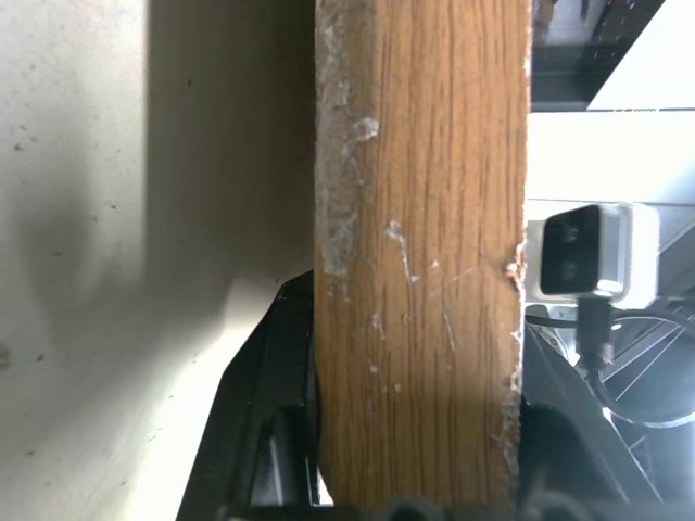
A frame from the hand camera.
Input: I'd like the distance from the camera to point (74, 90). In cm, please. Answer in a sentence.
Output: That's 6.6 cm.
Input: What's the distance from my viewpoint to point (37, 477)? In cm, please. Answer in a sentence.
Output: I'd say 6.9 cm.
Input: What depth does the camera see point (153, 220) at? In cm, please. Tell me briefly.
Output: About 8.3 cm.
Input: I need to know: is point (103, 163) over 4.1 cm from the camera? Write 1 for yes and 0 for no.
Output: 1
